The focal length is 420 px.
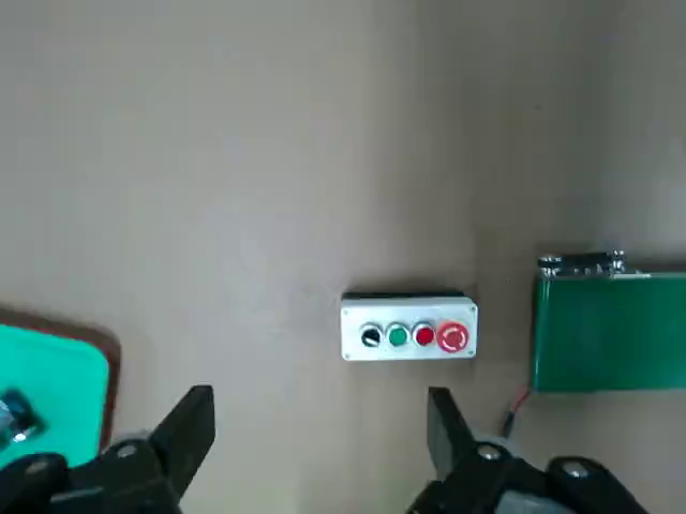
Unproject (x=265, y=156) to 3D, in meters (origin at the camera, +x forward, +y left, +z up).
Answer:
(0.542, 0.104, 0.139)

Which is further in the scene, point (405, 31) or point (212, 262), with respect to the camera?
point (212, 262)

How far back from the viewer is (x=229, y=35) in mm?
513

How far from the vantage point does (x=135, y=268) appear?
0.571 meters

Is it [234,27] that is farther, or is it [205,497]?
[205,497]

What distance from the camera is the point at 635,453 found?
0.629 metres

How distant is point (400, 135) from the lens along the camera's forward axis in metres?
0.537

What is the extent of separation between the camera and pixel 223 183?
0.548 m

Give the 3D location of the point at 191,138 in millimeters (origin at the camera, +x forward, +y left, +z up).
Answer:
(537, 199, 161)

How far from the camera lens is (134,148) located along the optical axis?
1.768 ft

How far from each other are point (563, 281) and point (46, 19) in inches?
28.10

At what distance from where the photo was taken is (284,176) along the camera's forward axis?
0.547 m

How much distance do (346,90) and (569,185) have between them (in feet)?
1.049

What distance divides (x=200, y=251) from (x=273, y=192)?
12.9cm

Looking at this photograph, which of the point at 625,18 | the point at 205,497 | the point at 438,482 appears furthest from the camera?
the point at 205,497

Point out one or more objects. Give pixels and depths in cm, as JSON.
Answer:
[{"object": "conveyor", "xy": [611, 327], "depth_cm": 52.1}]

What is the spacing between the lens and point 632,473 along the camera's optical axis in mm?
636

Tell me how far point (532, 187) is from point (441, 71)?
19.3cm
